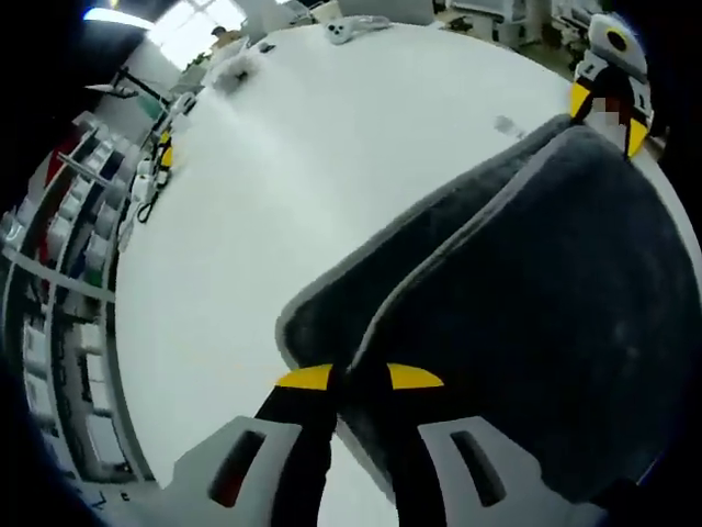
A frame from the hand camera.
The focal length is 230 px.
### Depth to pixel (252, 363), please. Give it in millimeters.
179 mm

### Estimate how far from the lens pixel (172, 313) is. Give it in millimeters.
258 mm

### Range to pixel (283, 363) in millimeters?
167 mm

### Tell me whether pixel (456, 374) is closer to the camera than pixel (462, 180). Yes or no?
Yes

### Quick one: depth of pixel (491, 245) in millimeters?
123 mm

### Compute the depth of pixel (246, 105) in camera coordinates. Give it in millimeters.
357 mm

